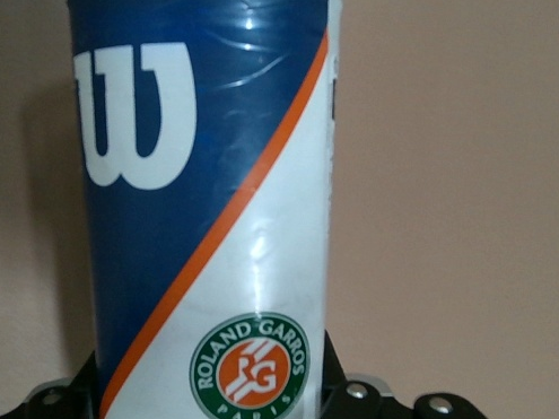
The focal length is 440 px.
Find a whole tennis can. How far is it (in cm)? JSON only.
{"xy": [207, 33], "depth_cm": 8.5}
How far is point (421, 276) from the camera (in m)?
0.27
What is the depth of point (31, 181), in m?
0.18
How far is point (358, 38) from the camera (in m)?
0.23
